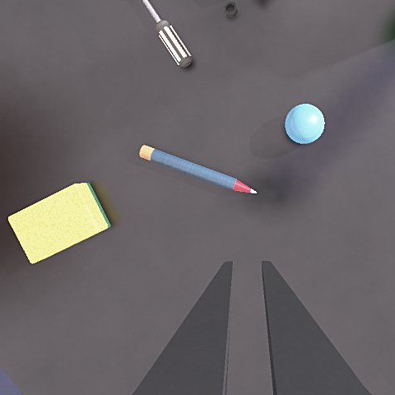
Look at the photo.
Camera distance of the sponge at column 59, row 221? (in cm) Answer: 41.0 cm
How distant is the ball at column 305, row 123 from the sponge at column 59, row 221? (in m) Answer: 0.276 m
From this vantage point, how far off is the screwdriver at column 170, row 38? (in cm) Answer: 38.5 cm
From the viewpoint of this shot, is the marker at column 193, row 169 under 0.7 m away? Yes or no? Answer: yes
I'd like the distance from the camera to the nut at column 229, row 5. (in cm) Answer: 38.2 cm
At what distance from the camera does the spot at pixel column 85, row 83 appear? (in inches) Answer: 16.7 in
